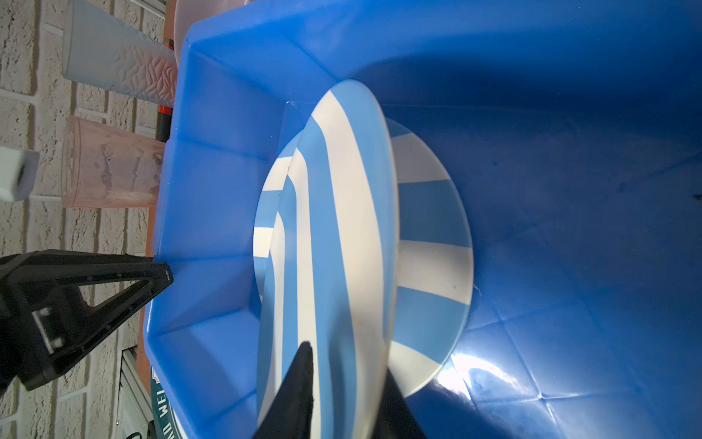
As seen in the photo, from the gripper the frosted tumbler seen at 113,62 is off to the left.
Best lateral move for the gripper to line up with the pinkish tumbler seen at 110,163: left.
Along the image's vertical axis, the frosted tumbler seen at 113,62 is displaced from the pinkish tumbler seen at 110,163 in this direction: up.
